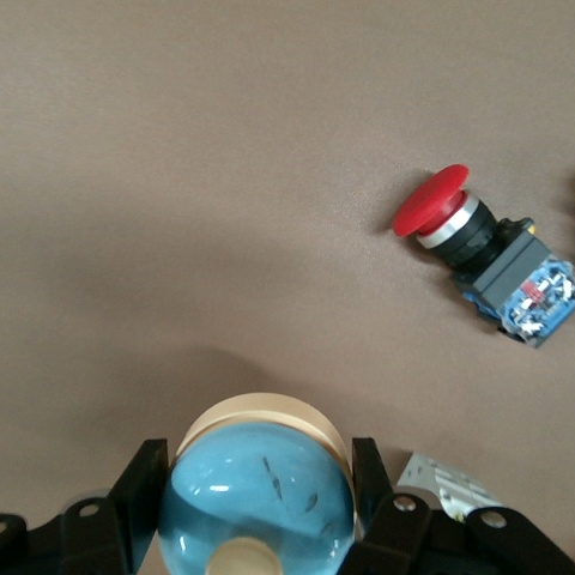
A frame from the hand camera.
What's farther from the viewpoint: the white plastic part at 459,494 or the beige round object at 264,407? the white plastic part
